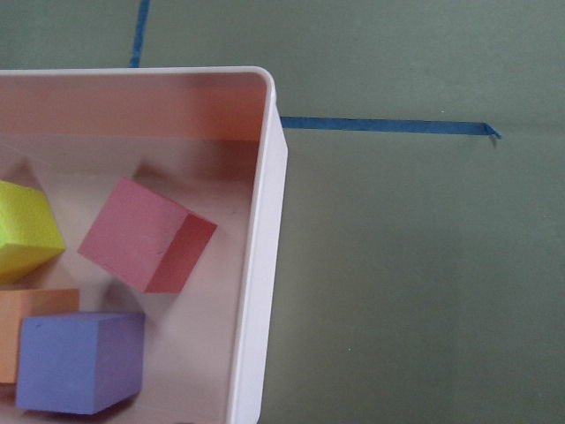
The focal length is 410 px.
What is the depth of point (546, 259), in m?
0.287
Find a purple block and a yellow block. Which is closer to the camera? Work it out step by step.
Purple block: at (81, 358), depth ≈ 27.4 cm
Yellow block: at (30, 236), depth ≈ 32.7 cm
Comparison: 27.4 < 32.7
Answer: purple block
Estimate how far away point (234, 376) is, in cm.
21.3
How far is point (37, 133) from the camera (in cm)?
38.6
